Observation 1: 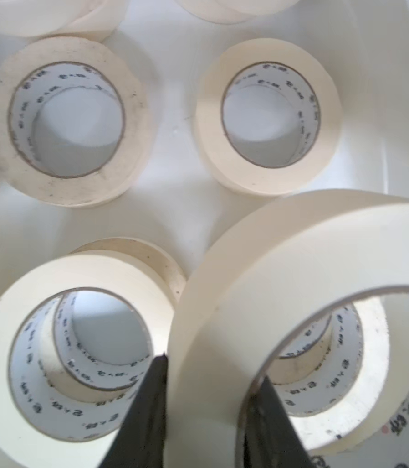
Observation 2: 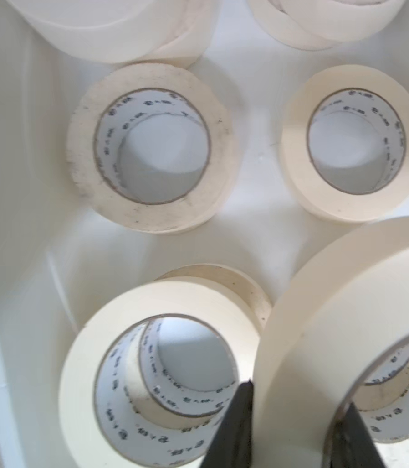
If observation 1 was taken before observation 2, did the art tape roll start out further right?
no
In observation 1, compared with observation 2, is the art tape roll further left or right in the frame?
left
